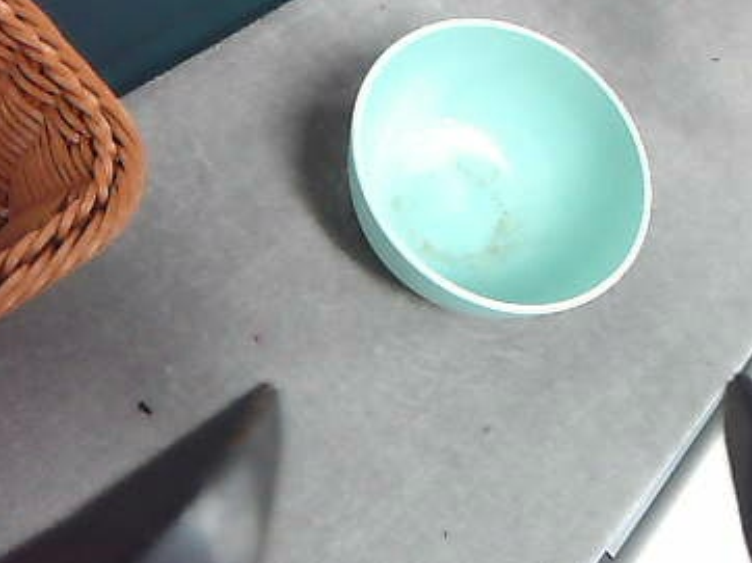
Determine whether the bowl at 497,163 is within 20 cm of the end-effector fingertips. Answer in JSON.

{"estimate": false}

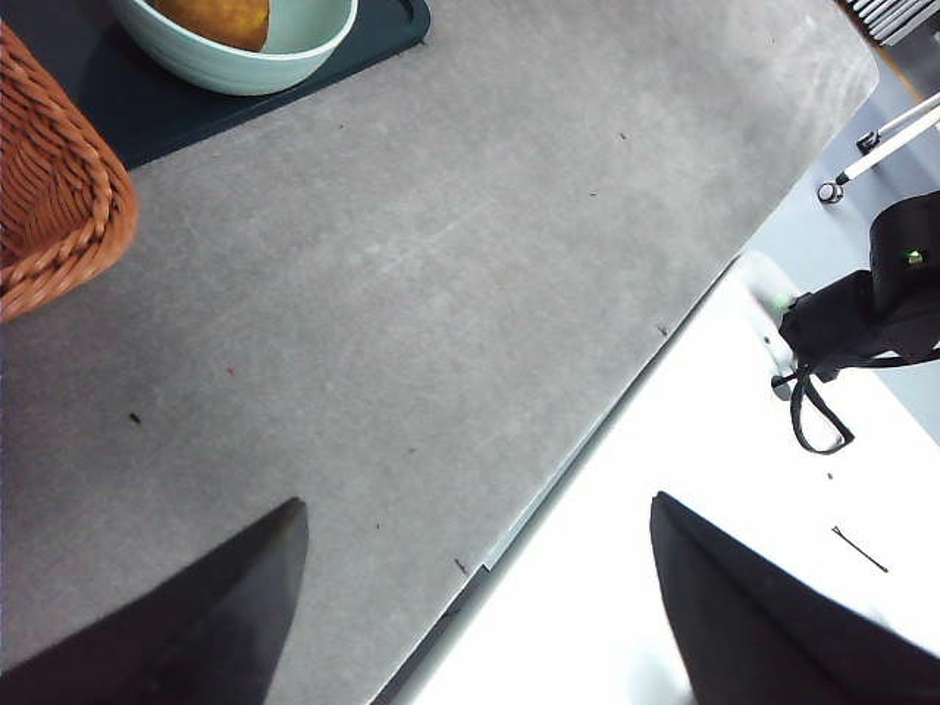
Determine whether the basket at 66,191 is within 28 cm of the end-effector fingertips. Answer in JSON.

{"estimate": true}

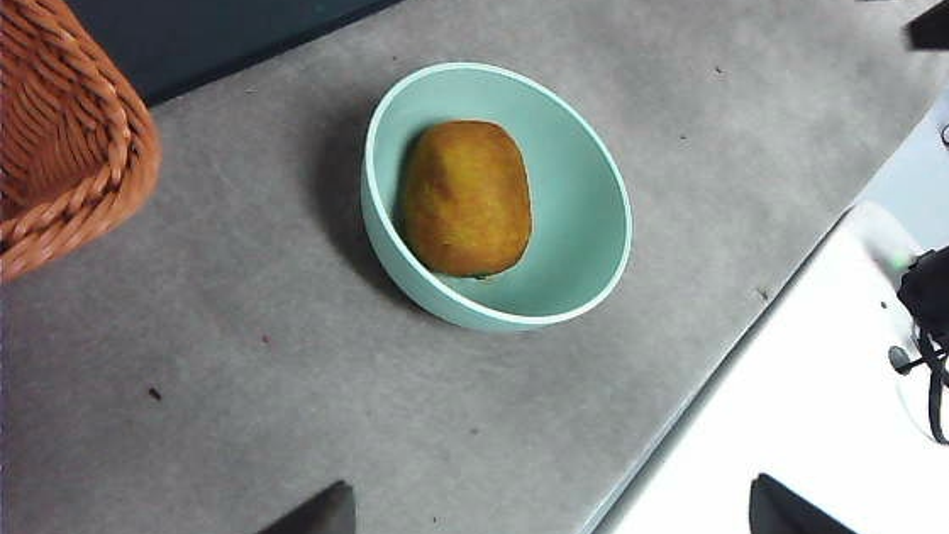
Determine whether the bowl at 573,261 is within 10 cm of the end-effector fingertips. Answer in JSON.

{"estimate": false}

